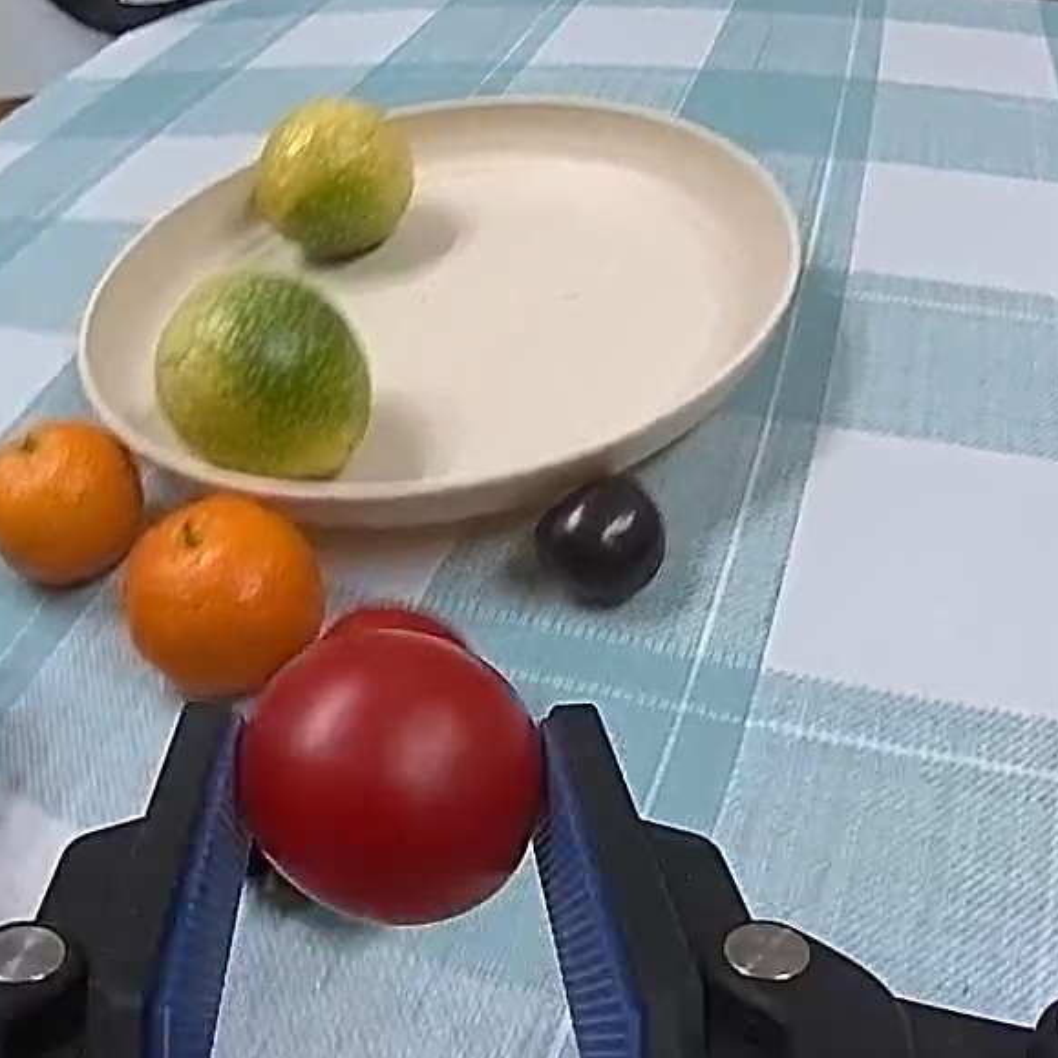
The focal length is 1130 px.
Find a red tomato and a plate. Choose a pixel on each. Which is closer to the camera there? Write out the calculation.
Red tomato: pixel (390, 770), depth ≈ 10.2 cm
Plate: pixel (583, 275), depth ≈ 31.8 cm
Comparison: 10.2 < 31.8
Closer: red tomato
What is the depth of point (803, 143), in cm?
36.6
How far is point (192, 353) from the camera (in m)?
0.248
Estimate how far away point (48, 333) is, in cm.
36.4
